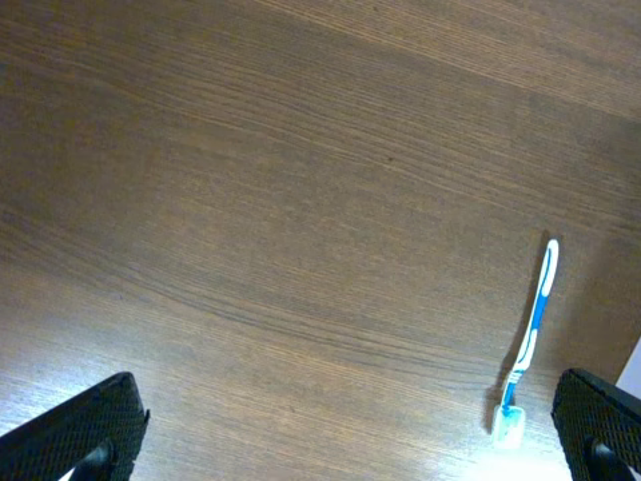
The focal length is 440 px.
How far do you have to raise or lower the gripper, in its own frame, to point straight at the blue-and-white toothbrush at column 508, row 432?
Move the gripper 24.4 cm down.
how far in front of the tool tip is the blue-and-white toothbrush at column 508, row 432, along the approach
19.5 cm in the pointing direction.
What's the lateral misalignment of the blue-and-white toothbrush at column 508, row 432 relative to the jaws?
Close to 13.5 cm to the right.
